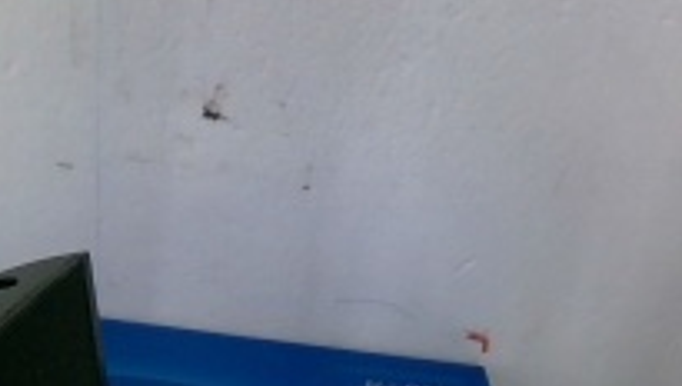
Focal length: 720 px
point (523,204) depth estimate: 10.7 inches.
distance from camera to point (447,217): 10.8 inches.
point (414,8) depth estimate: 10.0 inches.
